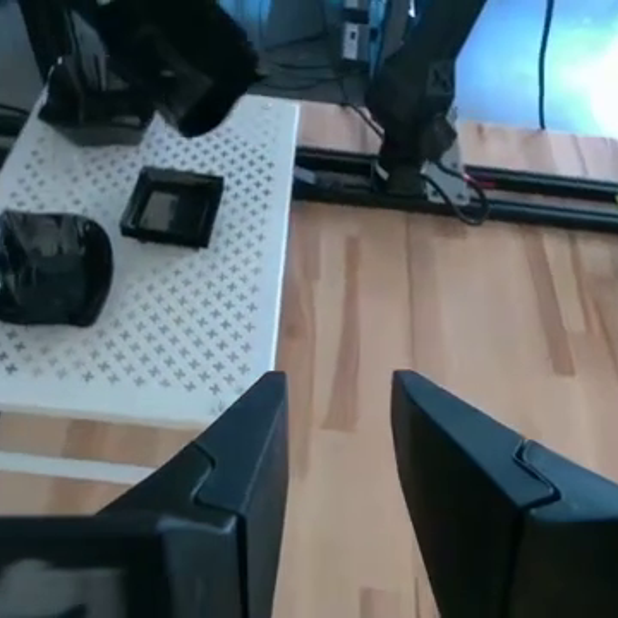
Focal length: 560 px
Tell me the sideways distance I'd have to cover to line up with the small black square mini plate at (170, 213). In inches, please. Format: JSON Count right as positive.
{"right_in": -4.1}
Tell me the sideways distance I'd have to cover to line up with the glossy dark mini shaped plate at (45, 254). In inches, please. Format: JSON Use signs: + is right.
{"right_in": -6.9}
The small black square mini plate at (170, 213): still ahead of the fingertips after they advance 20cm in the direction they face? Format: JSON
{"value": true}
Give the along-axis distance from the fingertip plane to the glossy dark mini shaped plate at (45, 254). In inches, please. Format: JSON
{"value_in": 9.9}
